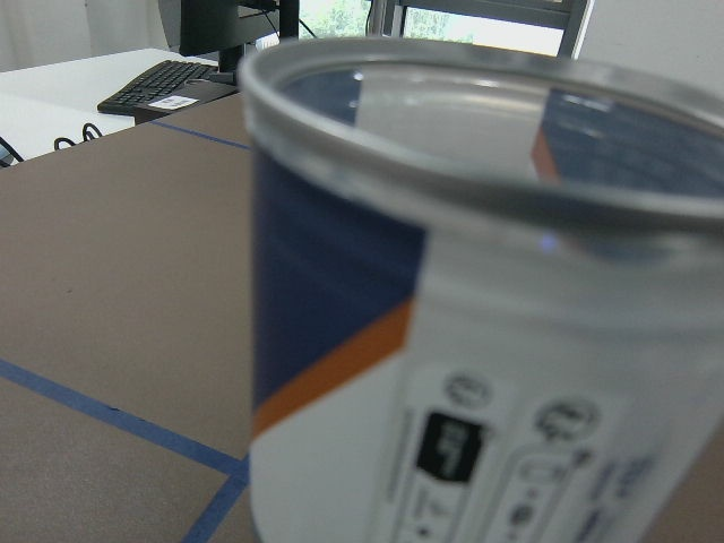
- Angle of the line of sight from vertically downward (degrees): 58
